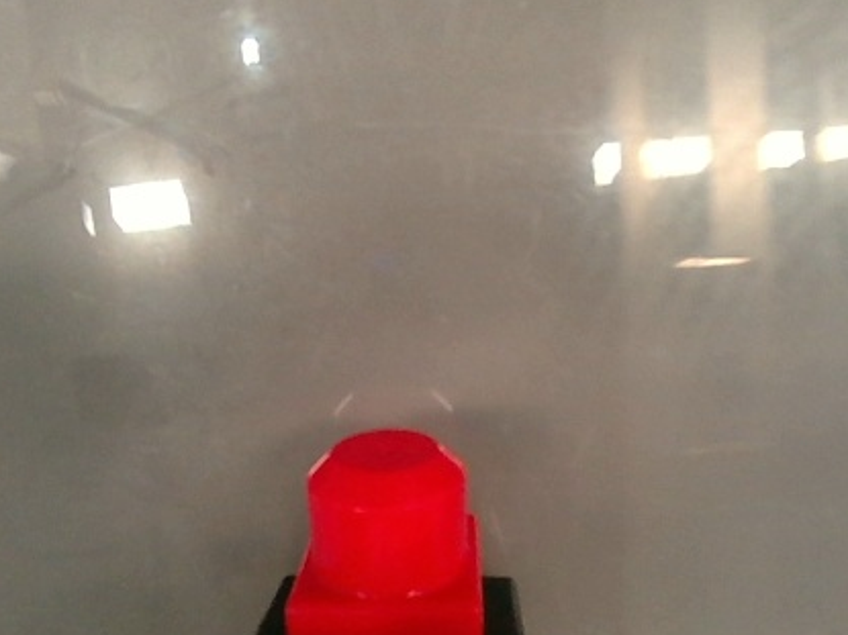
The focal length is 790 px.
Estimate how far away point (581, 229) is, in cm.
15.5
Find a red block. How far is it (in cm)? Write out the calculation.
Location: (383, 572)
Endpoints: (285, 612), (481, 612)
Apparent size = 481 - 285 = 196 px
Physical size ≈ 3.1 cm
Depth = focal length · physical size / apparent size = 790 · 3.1 / 196 = 12.5 cm
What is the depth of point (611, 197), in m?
0.154
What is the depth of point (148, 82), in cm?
14.7
